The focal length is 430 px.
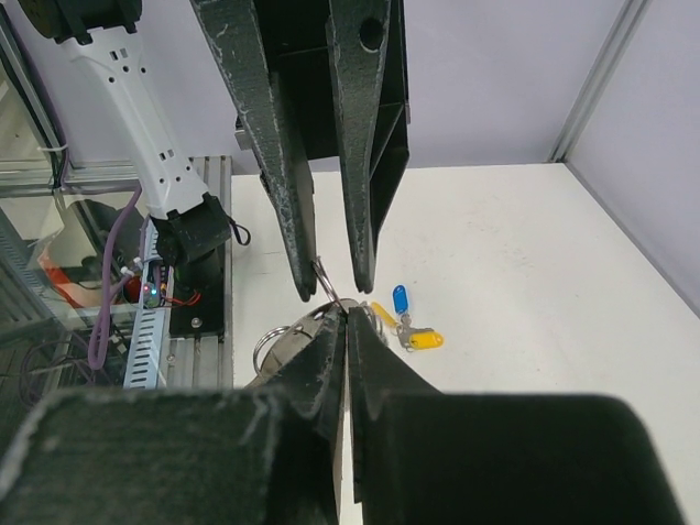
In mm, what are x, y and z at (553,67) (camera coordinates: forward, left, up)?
(818, -391, 375)

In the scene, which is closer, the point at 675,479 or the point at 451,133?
the point at 675,479

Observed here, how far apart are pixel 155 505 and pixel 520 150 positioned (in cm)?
104.0

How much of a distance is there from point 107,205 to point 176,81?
0.26 metres

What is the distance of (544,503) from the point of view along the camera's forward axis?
2.9 cm

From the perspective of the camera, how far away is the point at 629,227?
80.0cm

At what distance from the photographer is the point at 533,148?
95.6 cm

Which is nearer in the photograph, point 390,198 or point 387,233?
point 390,198

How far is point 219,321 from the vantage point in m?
0.57

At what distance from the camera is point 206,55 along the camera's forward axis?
69.1 centimetres

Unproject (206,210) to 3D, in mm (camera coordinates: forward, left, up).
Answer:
(522, 175, 63)

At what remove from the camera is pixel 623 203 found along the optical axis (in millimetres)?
811

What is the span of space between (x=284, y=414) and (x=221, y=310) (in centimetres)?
57.7

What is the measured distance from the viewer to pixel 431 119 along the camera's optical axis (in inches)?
33.63

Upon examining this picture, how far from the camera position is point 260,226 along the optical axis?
0.71 metres

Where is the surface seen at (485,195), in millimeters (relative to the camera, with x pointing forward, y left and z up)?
(820, -261, 129)

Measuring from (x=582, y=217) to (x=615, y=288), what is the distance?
0.573 feet

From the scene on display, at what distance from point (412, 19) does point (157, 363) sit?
0.65 metres

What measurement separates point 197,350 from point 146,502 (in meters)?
0.56

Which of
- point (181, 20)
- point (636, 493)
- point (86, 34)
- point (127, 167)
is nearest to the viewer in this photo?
point (636, 493)

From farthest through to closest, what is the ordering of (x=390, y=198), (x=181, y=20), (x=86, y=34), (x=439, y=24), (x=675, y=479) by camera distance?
(x=439, y=24) → (x=181, y=20) → (x=675, y=479) → (x=86, y=34) → (x=390, y=198)

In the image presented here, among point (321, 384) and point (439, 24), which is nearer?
point (321, 384)

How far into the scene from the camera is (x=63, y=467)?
0.03 metres
